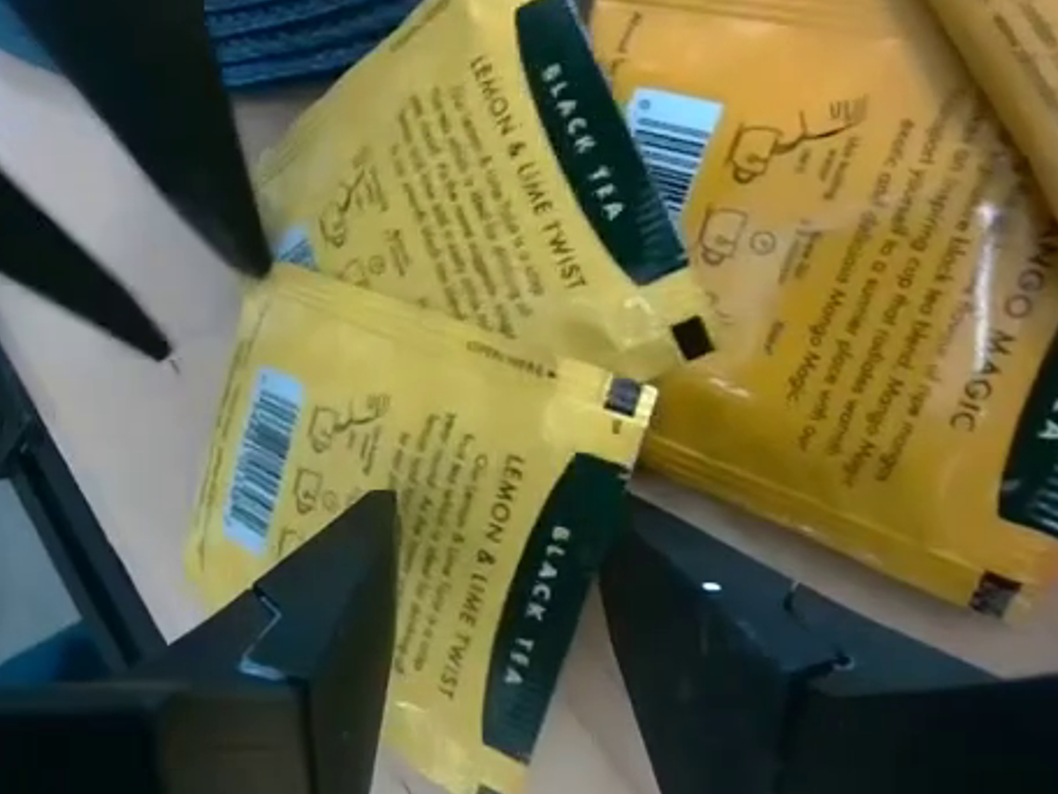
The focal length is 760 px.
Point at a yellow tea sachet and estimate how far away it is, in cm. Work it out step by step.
Location: (906, 409)
Edges: (737, 503), (944, 39)
Size in pixels = sqrt((944 - 737)**2 + (503 - 39)**2) = 508 px
True size ~ 5.8 cm
Distance from the camera = focal length * true size / size in pixels = 760 * 5.8 / 508 = 8.7 cm
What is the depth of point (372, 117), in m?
0.117
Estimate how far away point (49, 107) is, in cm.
16.4
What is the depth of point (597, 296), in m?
0.096
